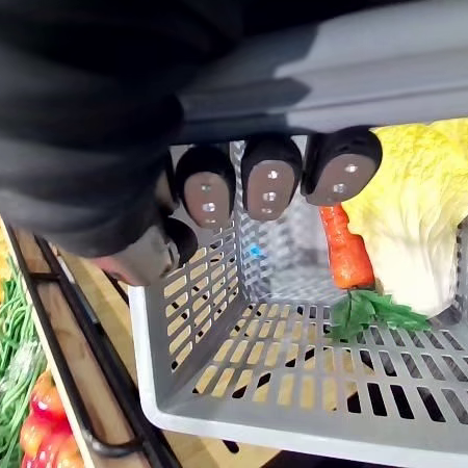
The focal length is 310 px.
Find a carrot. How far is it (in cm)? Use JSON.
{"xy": [345, 249], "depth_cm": 30.4}
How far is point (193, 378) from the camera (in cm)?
24.7
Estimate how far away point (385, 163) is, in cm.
25.5
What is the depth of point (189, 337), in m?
0.26
